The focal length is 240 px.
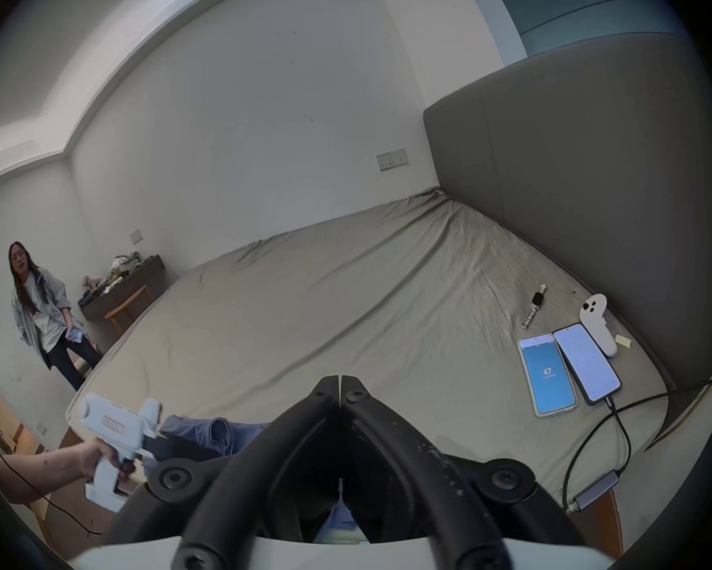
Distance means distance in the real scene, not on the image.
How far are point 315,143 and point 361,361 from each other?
4.177ft

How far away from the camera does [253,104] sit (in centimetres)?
107.5

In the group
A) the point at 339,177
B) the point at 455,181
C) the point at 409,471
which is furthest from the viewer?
the point at 339,177

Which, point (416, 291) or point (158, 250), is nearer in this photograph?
point (416, 291)

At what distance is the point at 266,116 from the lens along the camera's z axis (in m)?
1.123

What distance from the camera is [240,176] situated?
4.298 ft

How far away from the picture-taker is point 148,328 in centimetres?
89.8

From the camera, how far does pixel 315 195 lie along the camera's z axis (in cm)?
139.4

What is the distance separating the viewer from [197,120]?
42.63 inches

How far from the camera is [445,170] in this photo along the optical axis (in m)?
1.088

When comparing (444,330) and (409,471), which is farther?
(444,330)

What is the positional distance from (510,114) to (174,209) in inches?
79.56

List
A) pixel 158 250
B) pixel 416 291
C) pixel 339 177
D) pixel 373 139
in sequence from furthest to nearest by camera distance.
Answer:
1. pixel 158 250
2. pixel 339 177
3. pixel 373 139
4. pixel 416 291

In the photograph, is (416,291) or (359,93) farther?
(359,93)

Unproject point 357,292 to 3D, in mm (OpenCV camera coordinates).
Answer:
(5, 21, 662)

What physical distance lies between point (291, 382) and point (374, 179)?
1.247m

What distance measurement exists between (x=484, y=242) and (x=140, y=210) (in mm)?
2355

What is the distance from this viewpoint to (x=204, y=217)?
1.444 m

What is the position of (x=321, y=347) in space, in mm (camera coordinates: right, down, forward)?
(-74, 137, 512)

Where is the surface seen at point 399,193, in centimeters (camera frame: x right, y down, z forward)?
(27.1, -56.1, 138.3)

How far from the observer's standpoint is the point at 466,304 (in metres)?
0.490

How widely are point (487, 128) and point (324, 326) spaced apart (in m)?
0.747

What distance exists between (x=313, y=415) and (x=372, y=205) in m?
1.460
